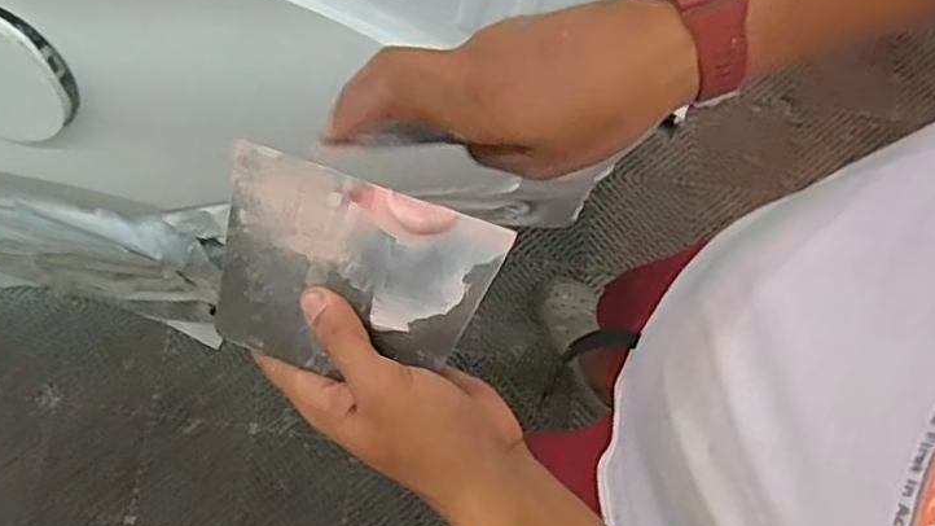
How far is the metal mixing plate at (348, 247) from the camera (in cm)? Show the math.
Edges: (232, 162), (506, 256)
Physical size: about 14.4 cm
Apparent size = sqrt((506 - 232)^2 + (256 - 162)^2) = 290 px
Focal length: about 760 px
Depth = focal length * physical size / apparent size = 760 * 14.4 / 290 = 37.7 cm
